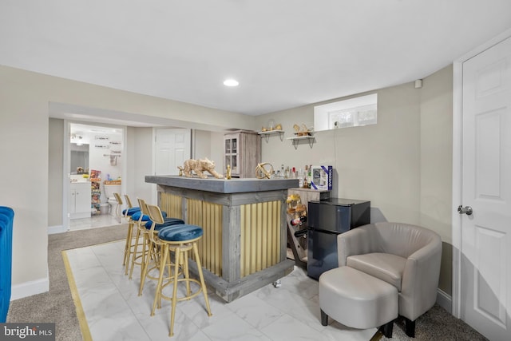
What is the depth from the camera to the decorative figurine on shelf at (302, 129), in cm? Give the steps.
Edges: (293, 130), (312, 129)
True span across the view ~ 31.4 cm
Span in the image = sqrt((312 - 293)**2 + (130 - 129)**2) = 19 px
Focal length ~ 240 px
Distance from the camera = focal length * true span / span in the image = 240 * 31.4 / 19 = 396.6 cm
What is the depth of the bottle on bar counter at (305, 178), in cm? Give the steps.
Edges: (306, 164), (305, 188)
True span across the view ~ 37.7 cm
Span in the image = sqrt((306 - 305)**2 + (188 - 164)**2) = 24 px
Distance from the camera = focal length * true span / span in the image = 240 * 37.7 / 24 = 377.0 cm
